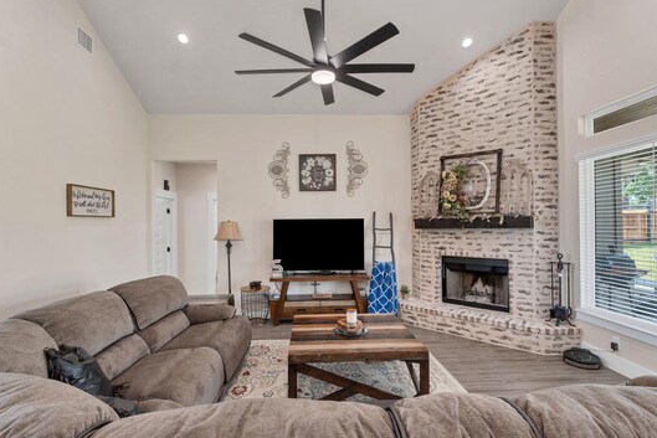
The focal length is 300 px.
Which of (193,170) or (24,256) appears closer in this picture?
(24,256)

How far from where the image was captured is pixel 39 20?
2.81m

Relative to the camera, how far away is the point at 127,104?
4219mm

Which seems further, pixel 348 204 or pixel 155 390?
pixel 348 204

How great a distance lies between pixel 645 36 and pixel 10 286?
5.85 metres

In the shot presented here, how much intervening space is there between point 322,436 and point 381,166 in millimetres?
4556

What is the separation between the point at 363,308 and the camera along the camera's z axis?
4446 millimetres

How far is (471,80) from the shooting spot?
413 centimetres

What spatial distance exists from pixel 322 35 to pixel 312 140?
2745 millimetres

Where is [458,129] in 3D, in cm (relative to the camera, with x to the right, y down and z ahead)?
(181, -124, 424)

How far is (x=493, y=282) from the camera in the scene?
13.2 feet

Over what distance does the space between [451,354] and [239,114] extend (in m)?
4.53

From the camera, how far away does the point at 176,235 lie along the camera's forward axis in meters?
5.66

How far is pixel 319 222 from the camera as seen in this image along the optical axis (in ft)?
15.3

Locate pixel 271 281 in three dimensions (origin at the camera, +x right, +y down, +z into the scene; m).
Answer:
(-0.87, 0.94, 4.45)

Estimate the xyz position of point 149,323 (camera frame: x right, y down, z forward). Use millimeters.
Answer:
(-1510, 880, 2457)

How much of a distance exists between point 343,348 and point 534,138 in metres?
3.35

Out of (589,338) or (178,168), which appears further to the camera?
(178,168)

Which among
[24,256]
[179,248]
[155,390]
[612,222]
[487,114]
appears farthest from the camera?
[179,248]

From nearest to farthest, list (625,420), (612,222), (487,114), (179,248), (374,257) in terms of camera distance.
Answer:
(625,420) < (612,222) < (487,114) < (374,257) < (179,248)

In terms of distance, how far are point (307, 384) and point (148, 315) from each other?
4.86 feet

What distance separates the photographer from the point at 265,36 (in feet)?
11.9

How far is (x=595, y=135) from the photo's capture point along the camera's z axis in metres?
3.18
